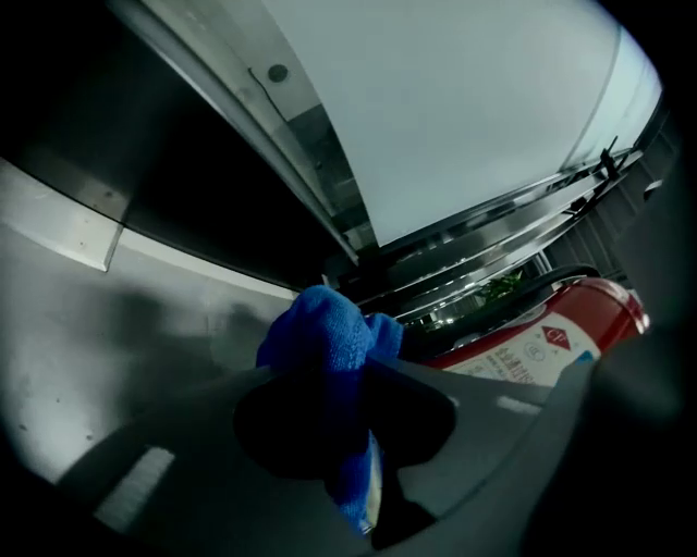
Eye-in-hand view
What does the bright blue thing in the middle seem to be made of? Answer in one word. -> Fabric
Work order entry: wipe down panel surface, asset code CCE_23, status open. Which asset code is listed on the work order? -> The asset code listed is CCE_23.
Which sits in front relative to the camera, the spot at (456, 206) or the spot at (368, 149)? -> The spot at (368, 149).
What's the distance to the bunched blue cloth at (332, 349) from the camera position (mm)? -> Roughly 82 mm.
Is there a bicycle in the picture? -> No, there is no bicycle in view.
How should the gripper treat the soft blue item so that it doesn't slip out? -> Keep a firm grip on a thick, bunched fold of it.
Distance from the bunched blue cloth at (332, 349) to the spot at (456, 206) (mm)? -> Roughly 323 mm.
